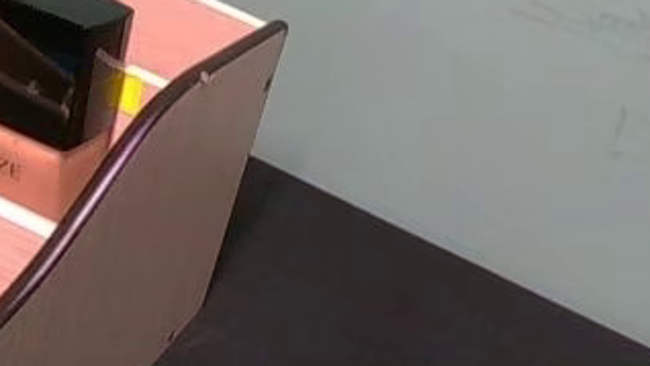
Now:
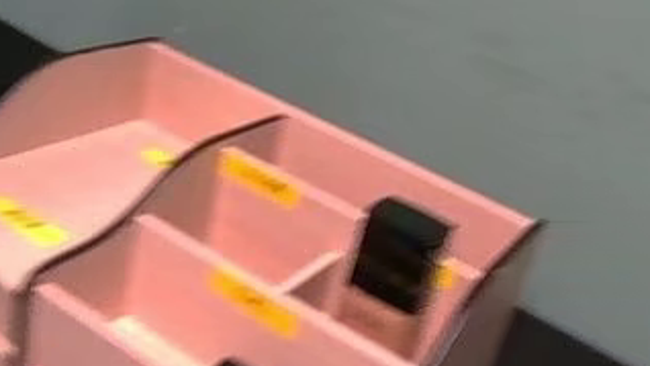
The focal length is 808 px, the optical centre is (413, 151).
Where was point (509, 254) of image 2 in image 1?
[222, 59]
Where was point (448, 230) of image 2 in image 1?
[122, 18]
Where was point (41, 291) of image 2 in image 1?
out of view
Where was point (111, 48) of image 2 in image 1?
out of view
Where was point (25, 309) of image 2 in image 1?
out of view
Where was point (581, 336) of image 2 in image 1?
[353, 196]
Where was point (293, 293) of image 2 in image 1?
out of view
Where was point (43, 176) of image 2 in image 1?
out of view
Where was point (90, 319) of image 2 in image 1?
out of view
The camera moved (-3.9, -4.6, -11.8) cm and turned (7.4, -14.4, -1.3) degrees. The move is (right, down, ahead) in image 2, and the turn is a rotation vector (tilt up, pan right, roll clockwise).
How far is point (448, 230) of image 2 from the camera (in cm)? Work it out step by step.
Same point in image 1: (122, 18)
Lens distortion: small
Corrected for the turn = (122, 18) rotated by (-7.4, 14.4, 1.3) degrees = (341, 124)
Parallax in x = 341 − 448 = -107 px
Pixels from centre = 341 − 413 = -72 px
Depth = (focal length × move right − pixels from centre × move ahead) ÷ parallax = (808 × (-3.9) − (-72) × (-11.8)) ÷ (-107) = (-3151.2 − 849.6) ÷ (-107) = -4000.8 ÷ (-107) = 37.4 cm
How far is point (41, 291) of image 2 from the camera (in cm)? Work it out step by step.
Same point in image 1: out of view, so can't triangulate
Depth ≈ 34.4 cm
